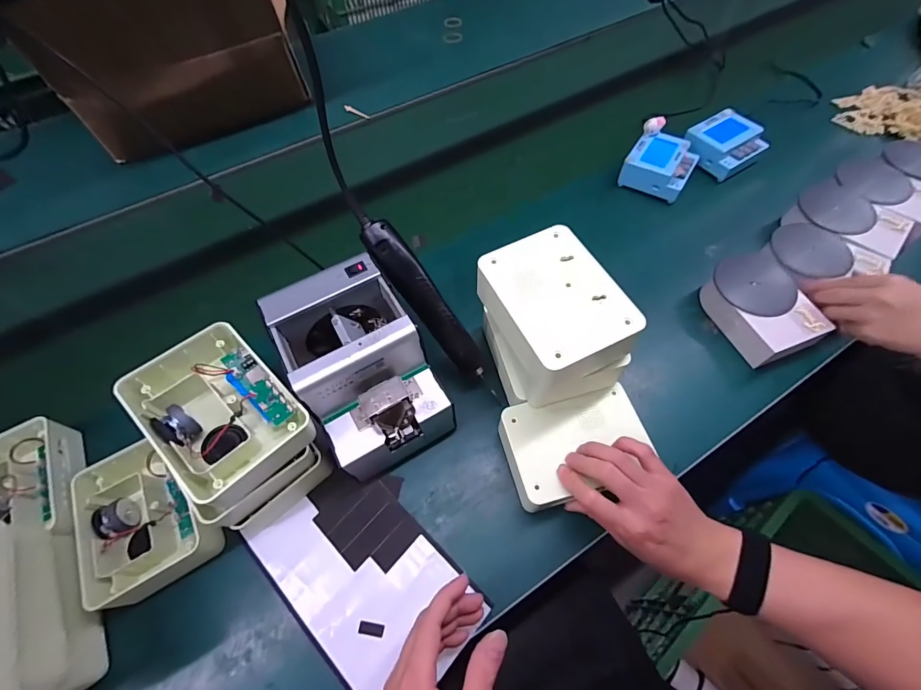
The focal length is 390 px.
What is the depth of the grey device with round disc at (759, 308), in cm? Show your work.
Edges: (720, 262), (798, 351)
Actual span ≈ 15.5 cm
Span in pixels = √((798 - 720)² + (351 - 262)²) = 118 px
Depth = focal length · actual span / span in pixels = 390 · 15.5 / 118 = 51.2 cm
